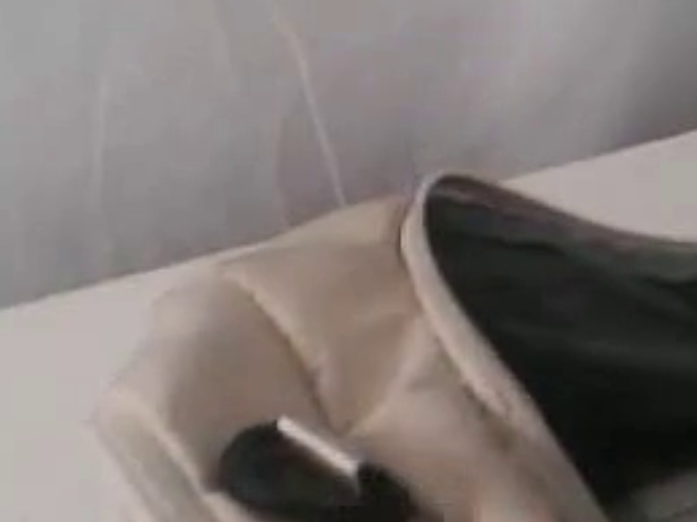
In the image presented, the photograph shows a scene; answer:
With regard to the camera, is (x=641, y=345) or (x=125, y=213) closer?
(x=641, y=345)

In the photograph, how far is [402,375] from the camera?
29.4 centimetres

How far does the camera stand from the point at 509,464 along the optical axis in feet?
0.88

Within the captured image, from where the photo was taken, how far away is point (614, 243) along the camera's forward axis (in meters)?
0.35

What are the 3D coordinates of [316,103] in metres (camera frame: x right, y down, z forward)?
(-0.020, -0.097, 0.816)

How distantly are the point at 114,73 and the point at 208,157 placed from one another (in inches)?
3.09

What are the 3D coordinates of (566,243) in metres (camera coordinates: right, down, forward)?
(0.059, -0.005, 0.355)

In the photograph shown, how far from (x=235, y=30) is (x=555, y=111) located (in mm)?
214

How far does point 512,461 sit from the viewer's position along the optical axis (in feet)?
0.88

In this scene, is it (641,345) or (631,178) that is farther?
(631,178)

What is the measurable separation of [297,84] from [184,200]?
0.10 metres

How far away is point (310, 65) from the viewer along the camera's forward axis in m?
0.80

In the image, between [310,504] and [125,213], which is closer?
[310,504]

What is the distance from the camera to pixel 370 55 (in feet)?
2.65

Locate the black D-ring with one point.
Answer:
(308, 474)

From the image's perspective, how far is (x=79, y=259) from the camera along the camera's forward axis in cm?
83.3

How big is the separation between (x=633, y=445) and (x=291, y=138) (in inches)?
18.55

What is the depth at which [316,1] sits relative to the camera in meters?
0.78
